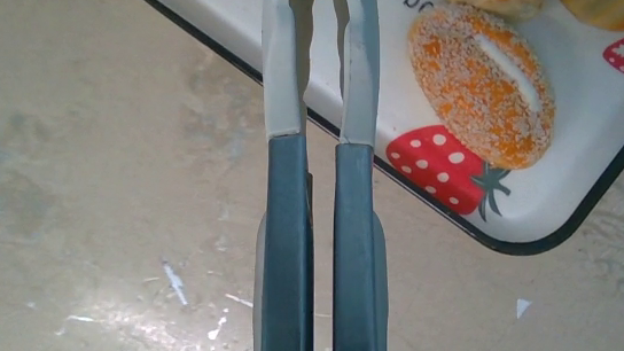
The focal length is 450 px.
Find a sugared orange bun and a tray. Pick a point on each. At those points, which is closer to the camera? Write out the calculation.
Sugared orange bun: pixel (480, 75), depth ≈ 24.3 cm
Tray: pixel (520, 210), depth ≈ 29.9 cm
Comparison: 24.3 < 29.9
Answer: sugared orange bun
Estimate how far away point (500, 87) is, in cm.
24.3
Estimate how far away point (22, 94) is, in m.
0.32
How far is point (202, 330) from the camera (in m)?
0.32
